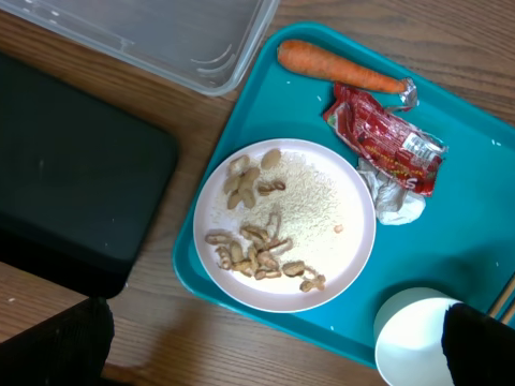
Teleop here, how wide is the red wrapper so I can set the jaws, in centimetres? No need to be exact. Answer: 5 centimetres
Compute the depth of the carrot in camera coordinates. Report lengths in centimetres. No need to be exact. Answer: 32 centimetres
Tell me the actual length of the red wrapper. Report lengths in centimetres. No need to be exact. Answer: 12 centimetres
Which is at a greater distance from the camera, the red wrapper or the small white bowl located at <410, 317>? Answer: The small white bowl
